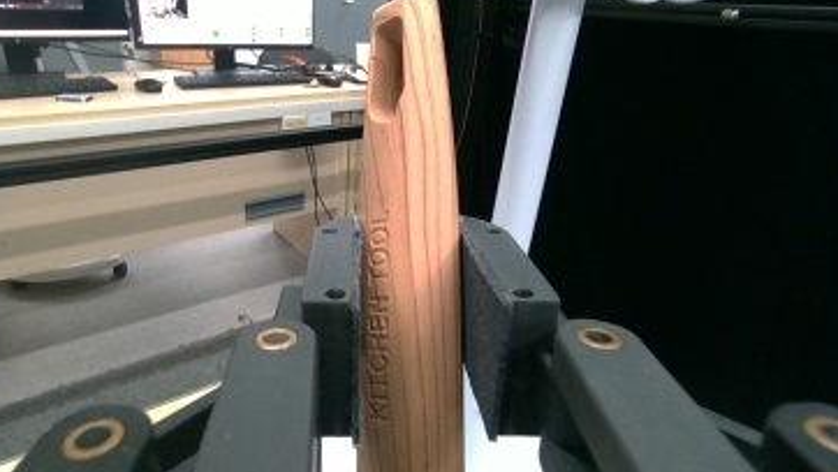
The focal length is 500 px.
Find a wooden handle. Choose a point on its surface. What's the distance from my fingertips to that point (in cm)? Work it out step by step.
Where the fingertips would meet: pixel (397, 264), depth ~ 11.4 cm
Wooden handle: pixel (410, 447), depth ~ 9.1 cm
Ahead = object depth - fingertip depth = 9.1 - 11.4 = -2.3 cm
Right of the fingertips ~ 0.1 cm
Down from the fingertips ~ 3.2 cm
Distance = sqrt(ahead**2 + right**2 + down**2) = sqrt((-2.3)**2 + 0.1**2 + 3.2**2) = 3.9 cm
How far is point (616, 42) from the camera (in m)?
1.135
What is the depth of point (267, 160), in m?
1.622
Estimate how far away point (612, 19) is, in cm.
113.2
